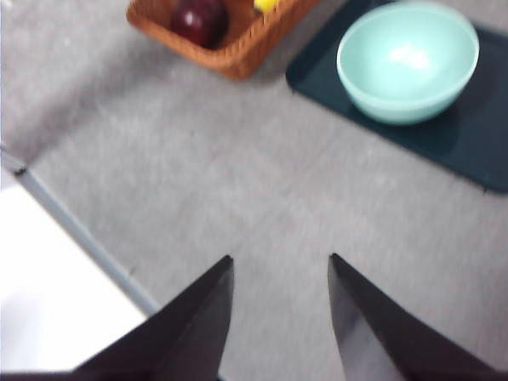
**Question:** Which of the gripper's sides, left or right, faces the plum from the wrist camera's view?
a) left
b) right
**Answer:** a

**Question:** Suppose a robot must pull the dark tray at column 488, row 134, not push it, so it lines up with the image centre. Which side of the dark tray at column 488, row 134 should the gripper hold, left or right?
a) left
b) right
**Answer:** a

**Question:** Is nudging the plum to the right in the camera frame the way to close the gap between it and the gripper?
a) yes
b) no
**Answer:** a

